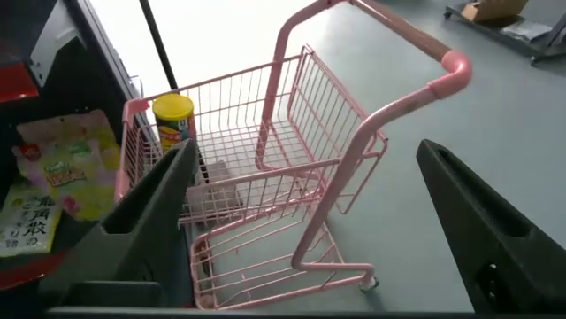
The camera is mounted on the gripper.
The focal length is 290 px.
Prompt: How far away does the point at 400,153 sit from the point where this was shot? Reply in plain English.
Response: The point at 400,153 lies at roughly 1.63 m from the camera.

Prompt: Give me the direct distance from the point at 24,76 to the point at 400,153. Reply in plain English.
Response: The Euclidean distance from the point at 24,76 to the point at 400,153 measures 1.60 m.

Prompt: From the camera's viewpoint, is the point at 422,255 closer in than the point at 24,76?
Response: no

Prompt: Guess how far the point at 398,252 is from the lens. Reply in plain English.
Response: The point at 398,252 is at a depth of 1.27 m.

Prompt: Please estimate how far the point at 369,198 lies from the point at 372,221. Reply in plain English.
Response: distance from the point at 369,198 to the point at 372,221 is roughly 0.13 m

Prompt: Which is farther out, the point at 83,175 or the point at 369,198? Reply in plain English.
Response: When the point at 83,175 and the point at 369,198 are compared by camera distance, the farther is the point at 369,198.

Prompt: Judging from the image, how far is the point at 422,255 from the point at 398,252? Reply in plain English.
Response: Straight-line distance, the point at 422,255 to the point at 398,252: 0.10 m.

